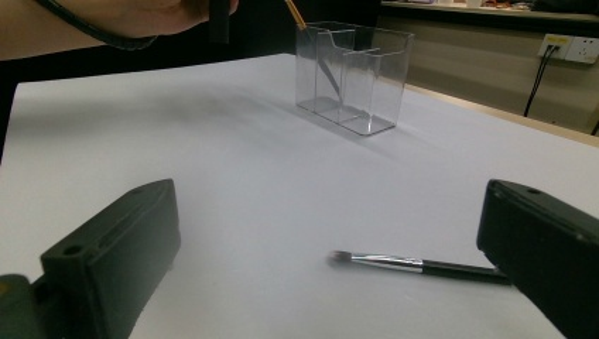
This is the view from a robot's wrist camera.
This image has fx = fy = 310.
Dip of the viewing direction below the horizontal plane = 31°
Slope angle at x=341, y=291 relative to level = 0°
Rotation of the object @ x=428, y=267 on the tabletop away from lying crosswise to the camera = 10°
